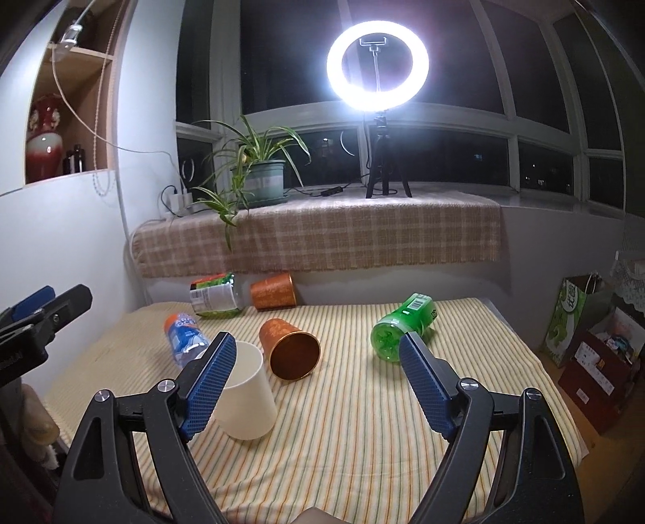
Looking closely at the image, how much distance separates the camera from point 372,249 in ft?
1.58

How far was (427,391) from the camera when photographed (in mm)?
78

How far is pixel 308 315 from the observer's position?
46.7cm

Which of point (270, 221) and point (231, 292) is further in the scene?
point (270, 221)

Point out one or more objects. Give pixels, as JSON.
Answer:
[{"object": "green bottle", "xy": [403, 327]}]

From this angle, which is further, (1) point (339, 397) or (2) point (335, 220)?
(2) point (335, 220)

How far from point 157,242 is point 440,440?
0.68m

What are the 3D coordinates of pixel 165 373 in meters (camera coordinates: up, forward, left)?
(-0.167, 0.314, 0.243)

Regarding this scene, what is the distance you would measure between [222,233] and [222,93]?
3.343 ft

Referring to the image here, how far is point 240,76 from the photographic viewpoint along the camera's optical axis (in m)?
0.98

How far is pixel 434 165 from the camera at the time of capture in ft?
3.58

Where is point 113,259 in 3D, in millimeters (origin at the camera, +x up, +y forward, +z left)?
(23, 490, 541)

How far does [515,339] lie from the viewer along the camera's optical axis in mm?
296

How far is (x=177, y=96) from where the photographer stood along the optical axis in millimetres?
799

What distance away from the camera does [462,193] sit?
0.56 metres

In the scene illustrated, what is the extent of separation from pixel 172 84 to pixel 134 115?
26.5 centimetres

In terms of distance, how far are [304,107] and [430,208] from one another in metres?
0.92
